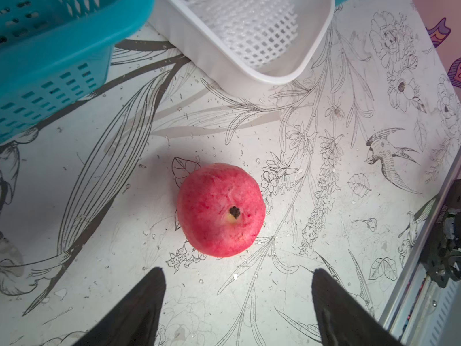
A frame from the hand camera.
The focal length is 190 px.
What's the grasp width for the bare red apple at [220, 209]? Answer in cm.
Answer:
6.4 cm
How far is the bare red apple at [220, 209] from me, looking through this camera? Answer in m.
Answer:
0.135 m
